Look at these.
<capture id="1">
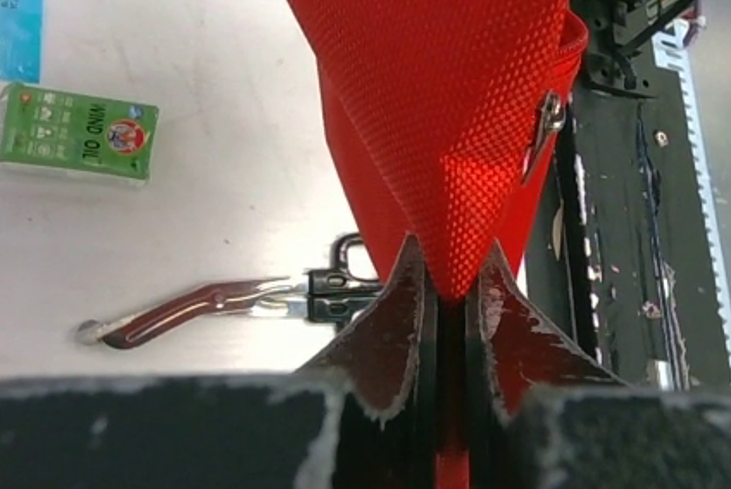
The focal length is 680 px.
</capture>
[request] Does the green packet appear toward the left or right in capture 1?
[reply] left
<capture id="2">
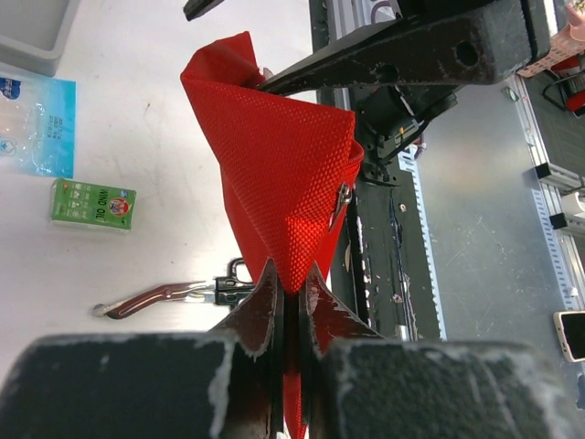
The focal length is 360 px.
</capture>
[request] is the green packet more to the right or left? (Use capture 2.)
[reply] left
